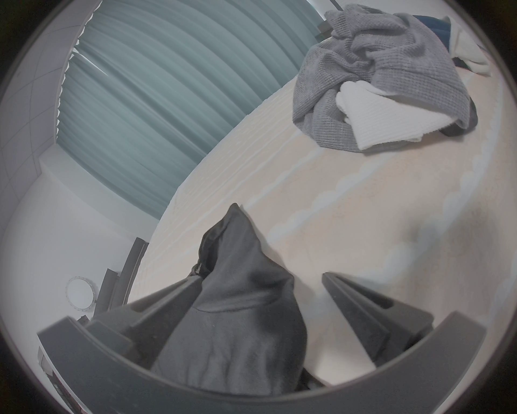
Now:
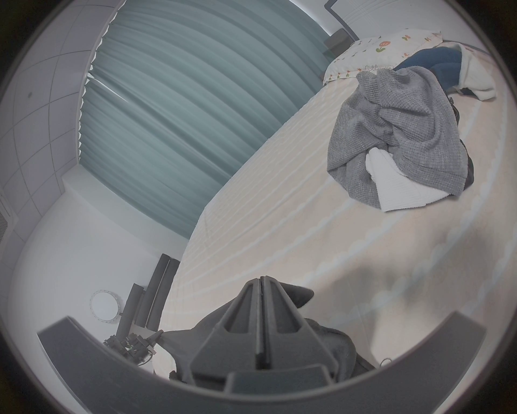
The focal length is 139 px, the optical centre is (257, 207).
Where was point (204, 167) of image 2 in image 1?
[181, 145]
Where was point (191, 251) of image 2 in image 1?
[158, 231]
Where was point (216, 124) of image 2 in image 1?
[196, 99]
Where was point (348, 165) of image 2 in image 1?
[316, 107]
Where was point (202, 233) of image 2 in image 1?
[171, 211]
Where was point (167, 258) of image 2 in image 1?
[142, 242]
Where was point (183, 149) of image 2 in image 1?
[160, 125]
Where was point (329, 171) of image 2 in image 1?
[296, 121]
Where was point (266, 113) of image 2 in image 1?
[249, 91]
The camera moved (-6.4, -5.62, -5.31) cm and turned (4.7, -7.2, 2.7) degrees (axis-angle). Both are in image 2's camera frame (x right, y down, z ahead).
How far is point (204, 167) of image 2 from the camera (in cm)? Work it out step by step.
In image 1: (181, 145)
Lens distortion: too large to triangulate
Estimated depth ~ 148.2 cm
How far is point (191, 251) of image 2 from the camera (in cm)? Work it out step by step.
In image 1: (158, 231)
Lens distortion: too large to triangulate
Estimated depth ~ 87.5 cm
